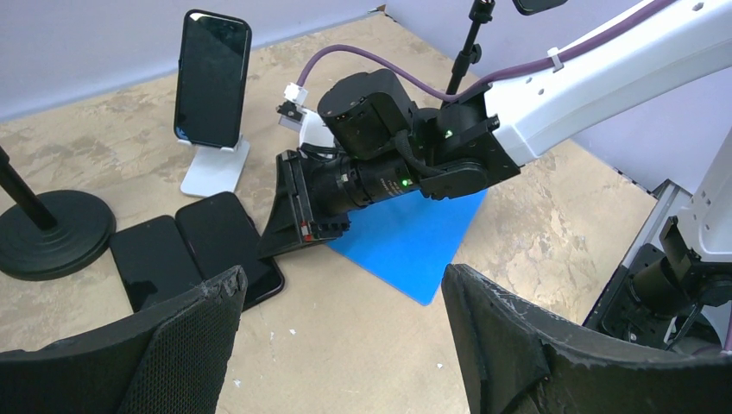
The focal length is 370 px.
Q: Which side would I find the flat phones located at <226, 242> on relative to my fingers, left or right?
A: Hmm, left.
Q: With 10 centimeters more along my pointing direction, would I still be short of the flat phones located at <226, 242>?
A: Yes
